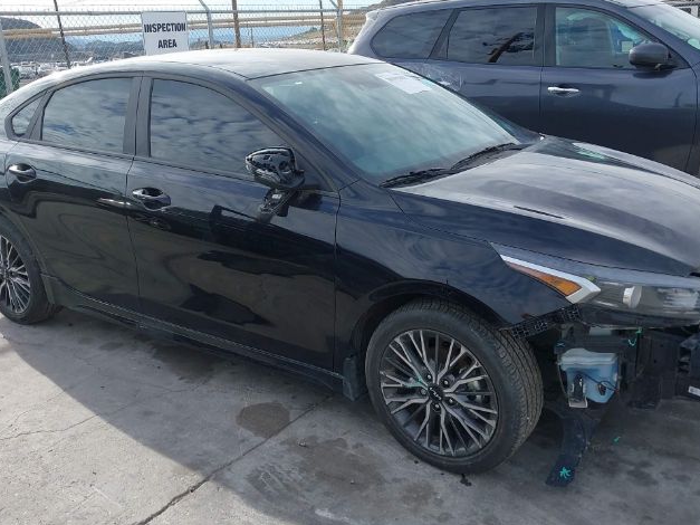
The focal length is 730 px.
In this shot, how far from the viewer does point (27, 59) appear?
33.9 feet

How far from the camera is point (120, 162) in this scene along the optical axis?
12.3 ft

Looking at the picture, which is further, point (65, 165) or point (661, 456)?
point (65, 165)

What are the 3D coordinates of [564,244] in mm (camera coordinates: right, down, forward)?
(775, -67, 2626)

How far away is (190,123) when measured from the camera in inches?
140

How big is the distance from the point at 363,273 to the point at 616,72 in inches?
149

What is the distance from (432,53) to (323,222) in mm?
4011

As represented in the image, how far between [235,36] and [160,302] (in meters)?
14.2

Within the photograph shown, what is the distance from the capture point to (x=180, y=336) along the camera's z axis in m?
3.75

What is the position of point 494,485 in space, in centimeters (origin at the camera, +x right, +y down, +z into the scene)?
(57, 88, 291)

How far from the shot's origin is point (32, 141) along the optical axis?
4244mm

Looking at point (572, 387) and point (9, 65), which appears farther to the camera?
point (9, 65)

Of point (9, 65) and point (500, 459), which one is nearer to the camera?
point (500, 459)

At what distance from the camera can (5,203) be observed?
4329 millimetres

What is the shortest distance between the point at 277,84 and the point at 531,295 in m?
1.63

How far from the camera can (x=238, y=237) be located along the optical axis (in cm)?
328

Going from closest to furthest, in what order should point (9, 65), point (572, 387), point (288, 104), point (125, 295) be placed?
point (572, 387), point (288, 104), point (125, 295), point (9, 65)

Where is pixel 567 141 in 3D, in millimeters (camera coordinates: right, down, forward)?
(1246, -693, 4137)

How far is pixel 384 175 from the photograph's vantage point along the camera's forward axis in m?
3.12

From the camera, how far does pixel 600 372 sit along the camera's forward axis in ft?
8.82

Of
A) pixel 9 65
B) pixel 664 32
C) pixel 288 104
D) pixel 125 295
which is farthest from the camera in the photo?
pixel 9 65

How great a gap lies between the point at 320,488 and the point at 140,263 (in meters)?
1.53

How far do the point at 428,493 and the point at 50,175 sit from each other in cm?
266
